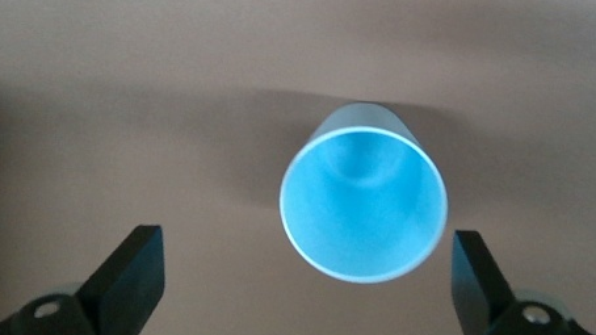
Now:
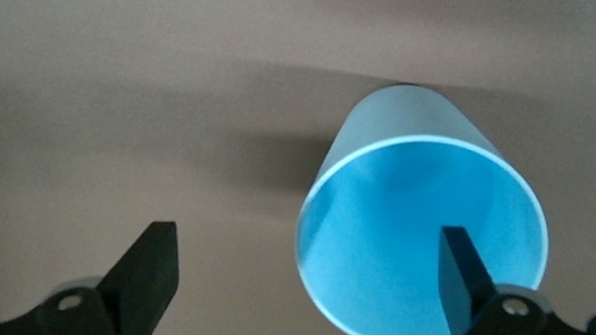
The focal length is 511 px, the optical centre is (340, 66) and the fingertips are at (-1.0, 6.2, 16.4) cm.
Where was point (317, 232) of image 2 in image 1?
[290, 199]
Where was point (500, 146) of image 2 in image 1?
[434, 148]
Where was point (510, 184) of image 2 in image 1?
[432, 182]
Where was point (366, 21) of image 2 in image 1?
[333, 57]
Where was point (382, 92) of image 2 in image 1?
[345, 108]
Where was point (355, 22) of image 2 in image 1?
[325, 58]
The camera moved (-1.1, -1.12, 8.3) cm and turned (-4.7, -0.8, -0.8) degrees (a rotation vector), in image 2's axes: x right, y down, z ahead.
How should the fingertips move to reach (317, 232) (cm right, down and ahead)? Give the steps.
Match in image 1: (290, 199)
Lens distortion: small
Corrected for the turn = (290, 199) rotated by (4.7, 0.8, 0.8) degrees = (296, 154)
Disparity in y = 154 - 232 = -78 px
Pixels from centre = 154 - 66 = 88 px
Depth = (focal length * move down - pixels from centre * move ahead) / disparity = (511 * (-1.12) - 88 * 8.3) / (-78) = (-572.32 - 730.4) / (-78) = -1302.72 / (-78) = 16.7 cm
Right of the camera = (x - centre x) * depth / focal length = (317 - 340) * 16.7 / 511 = -0.8 cm
Down from the camera = (y - centre y) * depth / focal length = (232 - 66) * 16.7 / 511 = 5.4 cm
Offset = (right, down, depth) - fingertips = (-0.8, 5.4, 16.7) - (-1.0, 6.2, 16.4) = (0.2, -0.8, 0.3) cm
Between the fingers? yes
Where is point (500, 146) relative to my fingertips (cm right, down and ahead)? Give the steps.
Match in image 1: (434, 148)
Lens distortion: small
Corrected for the turn = (434, 148) rotated by (4.7, 0.8, 0.8) degrees = (440, 107)
Disparity in x = 440 - 500 = -60 px
Pixels from centre = 440 - 340 = 100 px
Depth = (focal length * move right - pixels from centre * move ahead) / disparity = (511 * (-1.1) - 100 * 8.3) / (-60) = (-562.1 - 830) / (-60) = -1392.1 / (-60) = 23.2 cm
Right of the camera = (x - centre x) * depth / focal length = (500 - 340) * 23.2 / 511 = 7.3 cm
Down from the camera = (y - centre y) * depth / focal length = (146 - 66) * 23.2 / 511 = 3.6 cm
Offset = (right, down, depth) - fingertips = (7.3, 3.6, 23.2) - (-1.0, 6.2, 16.4) = (8.3, -2.6, 6.8) cm
Between the fingers? no
